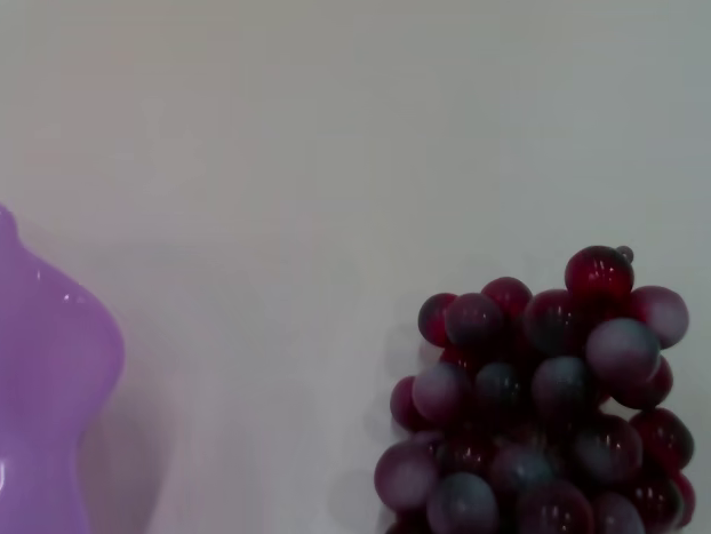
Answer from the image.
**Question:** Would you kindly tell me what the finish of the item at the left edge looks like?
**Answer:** It has a smooth, glossy finish with small bright highlights.

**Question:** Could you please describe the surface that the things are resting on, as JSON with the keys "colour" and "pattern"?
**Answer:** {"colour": "pale grey or off-white", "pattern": "plain"}

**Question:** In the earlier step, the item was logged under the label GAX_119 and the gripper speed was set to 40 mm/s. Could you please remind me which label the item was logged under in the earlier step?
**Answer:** The item was logged under the label GAX_119.

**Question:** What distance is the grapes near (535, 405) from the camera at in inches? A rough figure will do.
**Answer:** 8

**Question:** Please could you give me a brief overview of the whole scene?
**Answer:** A bunch of dark red and purple grapes, possibly artificial, sits at the lower right on a plain, pale surface. At the left edge, part of a shiny purple object with a curved outline is in view. The area between and above them is empty.

